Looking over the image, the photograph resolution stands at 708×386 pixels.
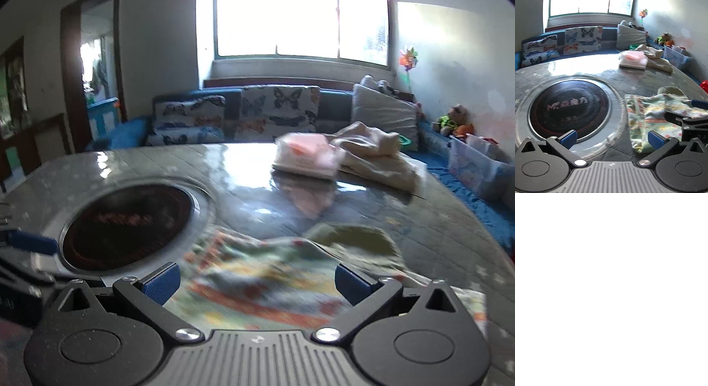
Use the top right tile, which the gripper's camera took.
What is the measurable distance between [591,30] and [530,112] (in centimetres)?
170.4

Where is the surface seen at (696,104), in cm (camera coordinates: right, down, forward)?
(19.6, 1.4, 19.9)

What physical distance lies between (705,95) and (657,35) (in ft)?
6.46

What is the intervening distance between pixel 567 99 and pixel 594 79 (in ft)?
0.41

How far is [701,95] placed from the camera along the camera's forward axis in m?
0.38

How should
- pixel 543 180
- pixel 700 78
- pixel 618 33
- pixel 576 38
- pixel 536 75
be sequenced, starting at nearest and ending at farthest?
pixel 543 180 < pixel 536 75 < pixel 700 78 < pixel 576 38 < pixel 618 33

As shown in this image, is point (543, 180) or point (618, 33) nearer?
point (543, 180)

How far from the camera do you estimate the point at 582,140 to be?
0.20 m

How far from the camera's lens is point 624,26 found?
171.3cm

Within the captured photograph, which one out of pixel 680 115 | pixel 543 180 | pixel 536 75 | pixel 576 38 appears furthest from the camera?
pixel 576 38

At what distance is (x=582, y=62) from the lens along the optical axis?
1.578 ft

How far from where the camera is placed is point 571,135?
11.5cm

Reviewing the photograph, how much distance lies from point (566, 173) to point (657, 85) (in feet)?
1.30

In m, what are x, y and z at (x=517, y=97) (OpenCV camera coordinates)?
(-0.314, -0.002, 0.271)

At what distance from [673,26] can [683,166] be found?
217.0cm

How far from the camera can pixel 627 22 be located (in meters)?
2.33

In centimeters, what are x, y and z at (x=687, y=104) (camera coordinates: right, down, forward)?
(24.2, 2.1, 28.9)

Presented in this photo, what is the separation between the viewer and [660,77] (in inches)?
17.06

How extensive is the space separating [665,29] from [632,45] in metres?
0.77

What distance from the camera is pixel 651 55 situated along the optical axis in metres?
0.53

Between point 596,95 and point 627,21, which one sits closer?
point 596,95

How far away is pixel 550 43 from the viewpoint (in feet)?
4.47

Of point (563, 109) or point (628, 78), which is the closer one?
point (563, 109)
